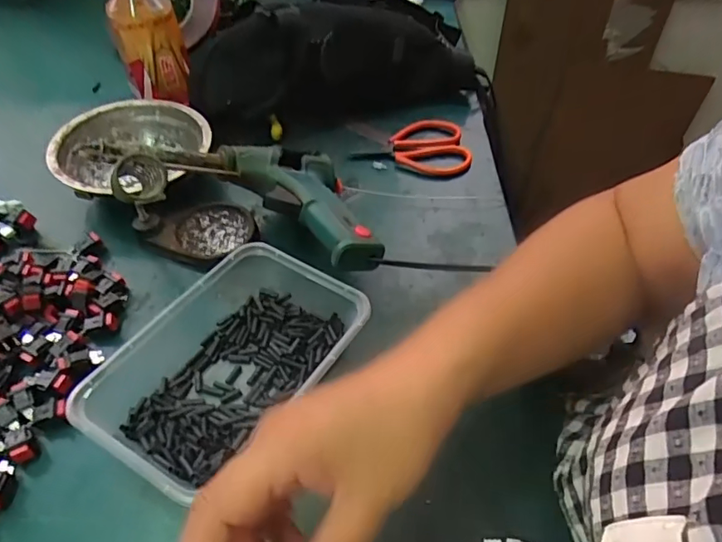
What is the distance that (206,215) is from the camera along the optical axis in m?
0.454

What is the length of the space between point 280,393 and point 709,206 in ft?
0.870

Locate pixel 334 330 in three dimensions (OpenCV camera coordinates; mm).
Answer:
(-18, 43, 371)

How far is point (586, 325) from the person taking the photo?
30.8cm

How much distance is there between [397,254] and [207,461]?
0.683 ft

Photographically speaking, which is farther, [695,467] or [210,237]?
[210,237]

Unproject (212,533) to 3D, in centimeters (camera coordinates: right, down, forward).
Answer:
(-5.4, 9.6, 18.9)

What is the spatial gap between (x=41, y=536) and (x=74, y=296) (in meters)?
0.161

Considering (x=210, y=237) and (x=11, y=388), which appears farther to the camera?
(x=210, y=237)

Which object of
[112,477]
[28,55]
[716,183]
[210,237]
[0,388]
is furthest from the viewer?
[28,55]

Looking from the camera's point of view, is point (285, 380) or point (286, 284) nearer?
point (285, 380)

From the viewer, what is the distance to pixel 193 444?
31.1 centimetres

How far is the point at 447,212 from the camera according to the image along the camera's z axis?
1.541ft

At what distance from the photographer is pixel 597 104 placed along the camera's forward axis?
2.601 feet

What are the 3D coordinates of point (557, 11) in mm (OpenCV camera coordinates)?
(258, -338, 688)

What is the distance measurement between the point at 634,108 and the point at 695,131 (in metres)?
0.122

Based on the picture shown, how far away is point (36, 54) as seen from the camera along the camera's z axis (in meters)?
0.705

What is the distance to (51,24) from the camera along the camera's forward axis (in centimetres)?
71.1

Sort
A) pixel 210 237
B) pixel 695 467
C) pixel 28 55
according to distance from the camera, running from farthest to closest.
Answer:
pixel 28 55, pixel 210 237, pixel 695 467

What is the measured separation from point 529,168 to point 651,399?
72.9 cm

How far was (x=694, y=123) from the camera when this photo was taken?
2.669 ft

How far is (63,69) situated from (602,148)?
78.9 centimetres

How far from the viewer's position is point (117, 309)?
39.0 cm
